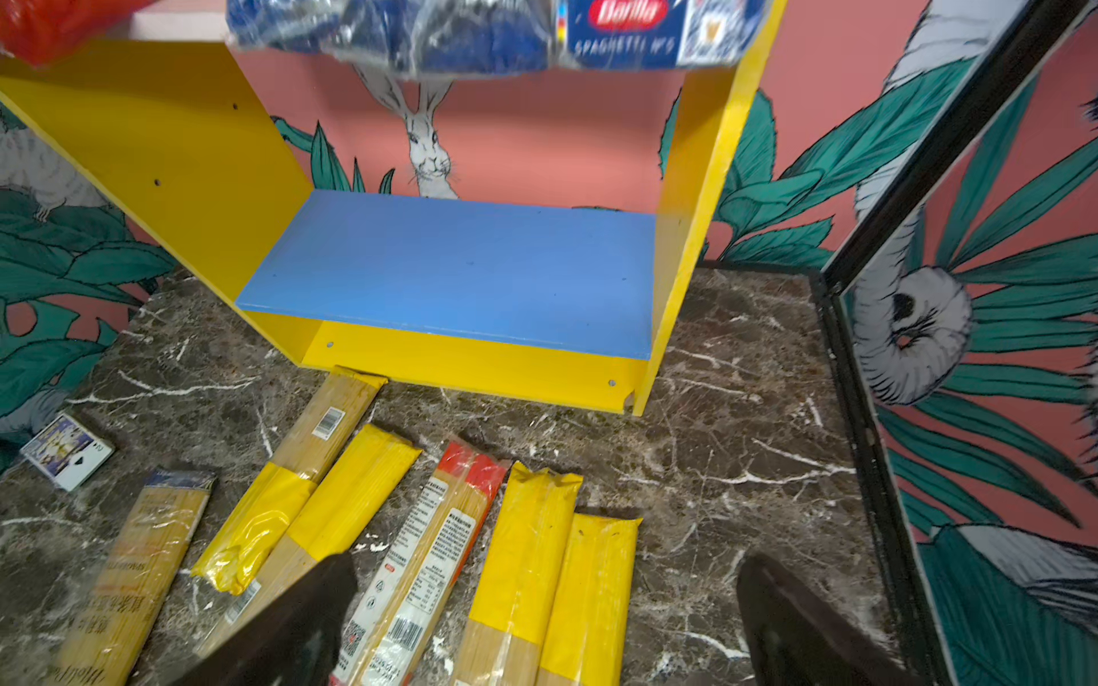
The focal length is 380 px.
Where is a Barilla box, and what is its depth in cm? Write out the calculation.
Pixel: (612, 34)
Edge pixels: (556, 34), (754, 34)
Size in the image = 754 − 556 = 198 px
True size ≈ 6.7 cm
Distance from the camera = focal length × true size ÷ size in the image = 380 × 6.7 ÷ 198 = 12.9 cm
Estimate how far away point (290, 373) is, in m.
0.574
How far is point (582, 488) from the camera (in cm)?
47.0
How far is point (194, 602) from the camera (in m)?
0.429
